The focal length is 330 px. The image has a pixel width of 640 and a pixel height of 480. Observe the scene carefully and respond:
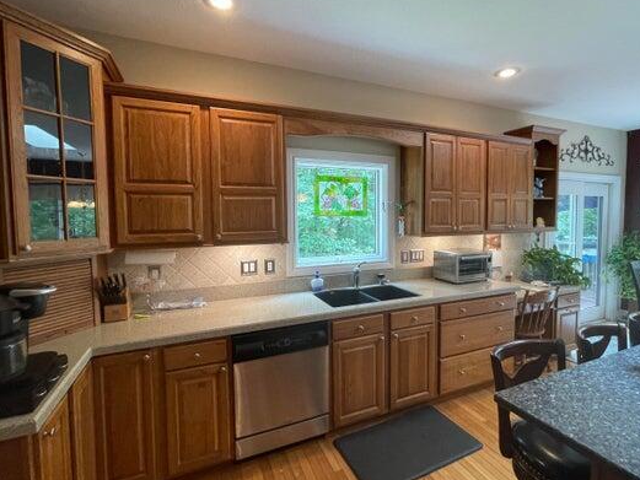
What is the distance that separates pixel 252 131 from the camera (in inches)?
86.1

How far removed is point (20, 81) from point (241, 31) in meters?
1.16

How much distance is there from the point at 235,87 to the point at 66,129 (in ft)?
3.72

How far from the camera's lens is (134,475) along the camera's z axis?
1.84 m

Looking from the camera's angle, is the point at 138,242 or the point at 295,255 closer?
the point at 138,242

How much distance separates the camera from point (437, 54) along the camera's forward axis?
2.27 m

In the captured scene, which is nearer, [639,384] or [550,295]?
[639,384]

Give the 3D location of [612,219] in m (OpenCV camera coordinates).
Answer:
(3.98, -0.29, 4.32)

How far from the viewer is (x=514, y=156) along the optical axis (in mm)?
3178

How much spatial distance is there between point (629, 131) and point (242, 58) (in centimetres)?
518

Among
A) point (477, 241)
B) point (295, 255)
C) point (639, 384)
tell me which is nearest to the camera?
point (639, 384)

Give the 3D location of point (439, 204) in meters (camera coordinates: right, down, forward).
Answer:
(1.06, -0.32, 2.87)

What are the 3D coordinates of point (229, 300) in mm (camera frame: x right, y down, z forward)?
(-670, 442, 2503)

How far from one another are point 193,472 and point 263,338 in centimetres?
85

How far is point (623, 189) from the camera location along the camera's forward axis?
171 inches

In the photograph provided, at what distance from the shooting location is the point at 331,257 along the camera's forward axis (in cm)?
293

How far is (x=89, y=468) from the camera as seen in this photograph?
1704 mm

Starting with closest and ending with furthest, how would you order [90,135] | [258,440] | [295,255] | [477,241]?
[90,135], [258,440], [295,255], [477,241]

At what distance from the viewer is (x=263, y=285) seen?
2627 mm

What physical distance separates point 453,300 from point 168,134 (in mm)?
2340

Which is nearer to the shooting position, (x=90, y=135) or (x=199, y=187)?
(x=90, y=135)

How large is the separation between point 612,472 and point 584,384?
49 cm

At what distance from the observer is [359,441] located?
2.27 m
